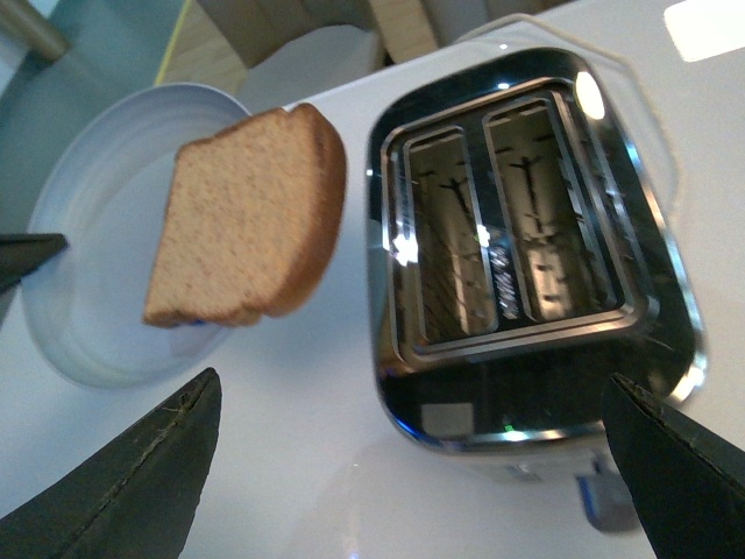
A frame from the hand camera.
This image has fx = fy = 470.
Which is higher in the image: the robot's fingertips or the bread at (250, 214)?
the bread at (250, 214)
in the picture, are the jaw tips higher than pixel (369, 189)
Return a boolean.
false
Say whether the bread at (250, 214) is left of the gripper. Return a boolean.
true
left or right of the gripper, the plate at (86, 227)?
left
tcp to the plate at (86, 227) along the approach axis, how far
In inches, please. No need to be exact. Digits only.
9
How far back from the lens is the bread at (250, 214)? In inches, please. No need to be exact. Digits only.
9
